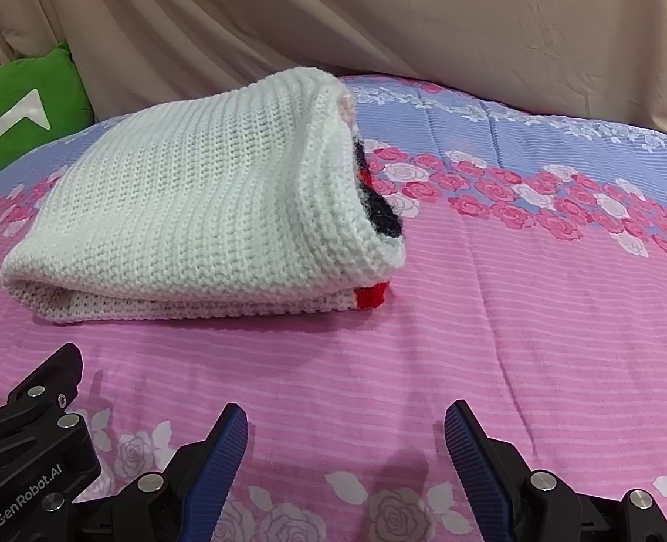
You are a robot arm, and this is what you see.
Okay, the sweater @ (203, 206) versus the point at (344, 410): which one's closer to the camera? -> the point at (344, 410)
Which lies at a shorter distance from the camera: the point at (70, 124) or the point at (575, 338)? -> the point at (575, 338)
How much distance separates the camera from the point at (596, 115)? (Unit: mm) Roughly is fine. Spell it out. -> four hundred thirty-six millimetres
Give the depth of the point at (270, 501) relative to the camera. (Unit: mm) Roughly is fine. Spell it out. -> one hundred six millimetres
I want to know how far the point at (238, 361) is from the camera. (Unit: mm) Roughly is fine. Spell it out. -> one hundred fifty-two millimetres
